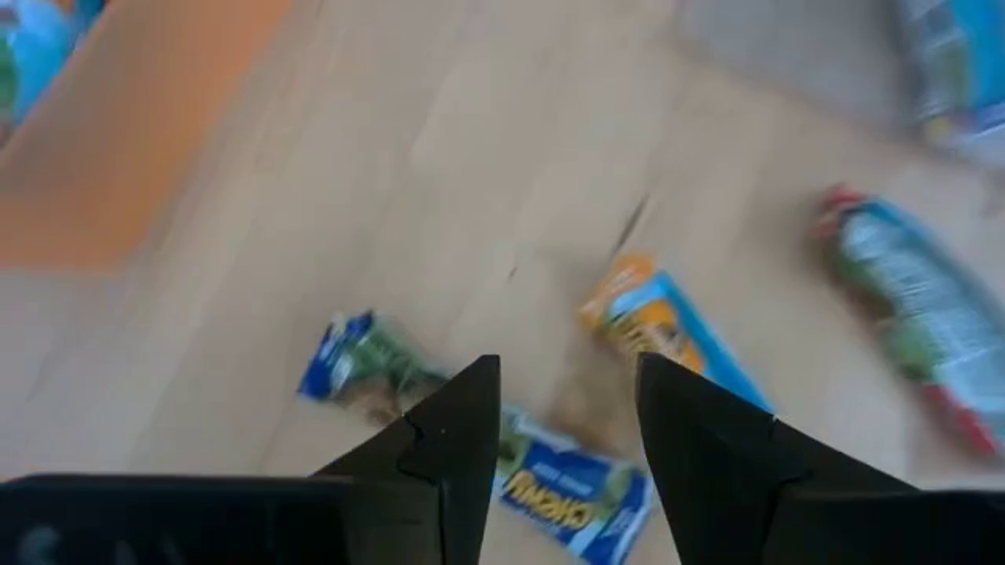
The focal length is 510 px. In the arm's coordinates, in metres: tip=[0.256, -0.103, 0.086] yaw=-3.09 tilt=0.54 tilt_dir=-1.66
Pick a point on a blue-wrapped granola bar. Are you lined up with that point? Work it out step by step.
Blue-wrapped granola bar: pixel (542, 477)
Where the gripper would land: (514, 380)
Error right in the picture ~ 0.007 m
Error up in the picture ~ -0.033 m
Picture right, in the arm's axes = (cos(yaw), sin(yaw)) = (cos(-3.09), sin(-3.09)) = (-0.999, -0.052)
Picture up, in the arm's axes = (-sin(yaw), cos(yaw)) = (0.052, -0.999)
Move = error right * picture right + error up * picture up = 0.007 * (-0.999, -0.052) + (-0.033) * (0.052, -0.999) = (-0.009, 0.033) m
Goal = tip + move = (0.256, -0.103) + (-0.009, 0.033) = (0.247, -0.070) m
Distance to move = sqrt((-0.009)**2 + 0.033**2) = 0.034 m
Lined up (within 0.02 m)? 0.034 >= 0.02, so no
